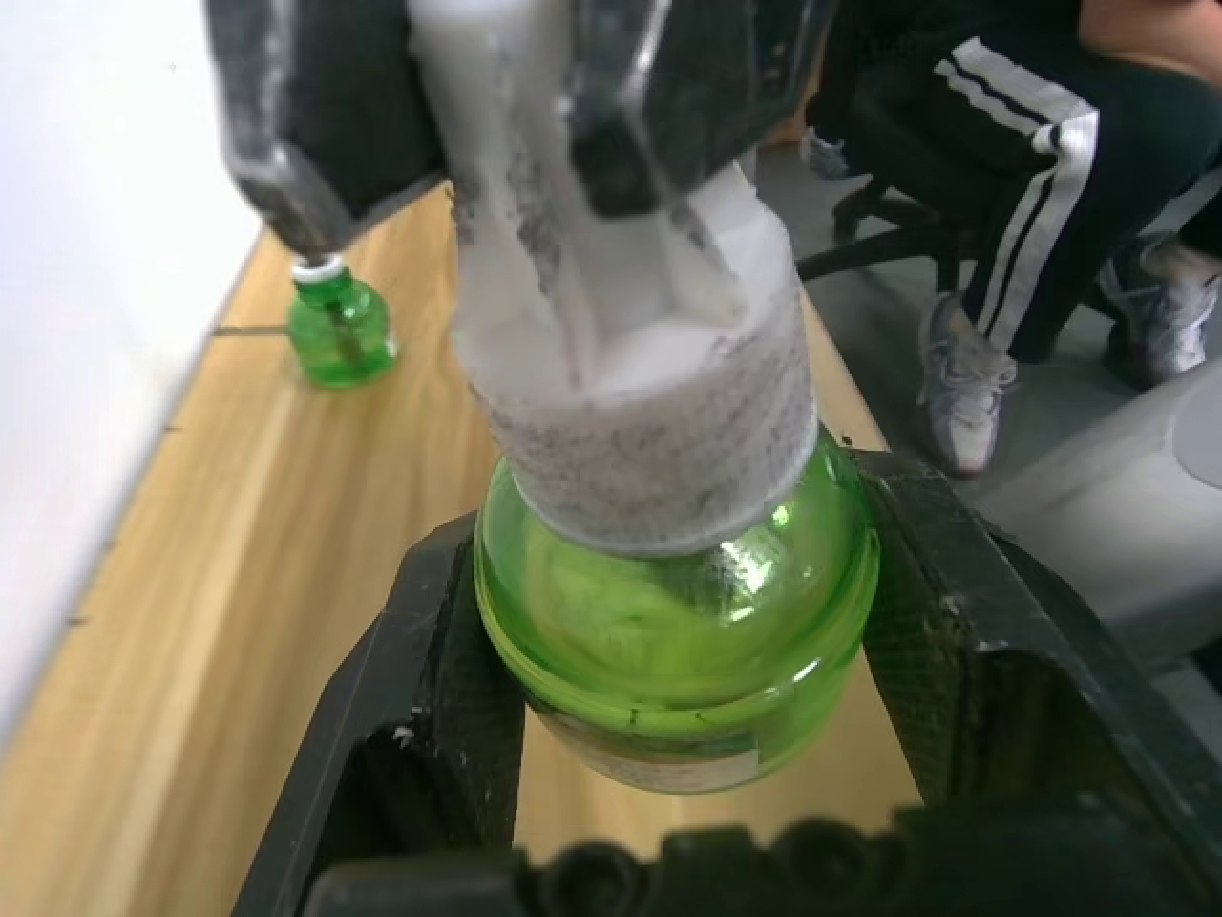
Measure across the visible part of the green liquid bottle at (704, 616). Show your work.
Real span: about 3.8 cm
Endpoints: (488, 636), (873, 602)
Span in the image = sqrt((873 - 488)^2 + (636 - 602)^2) = 386 px
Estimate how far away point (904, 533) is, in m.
0.071
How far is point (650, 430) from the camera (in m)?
0.055
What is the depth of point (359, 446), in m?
0.337
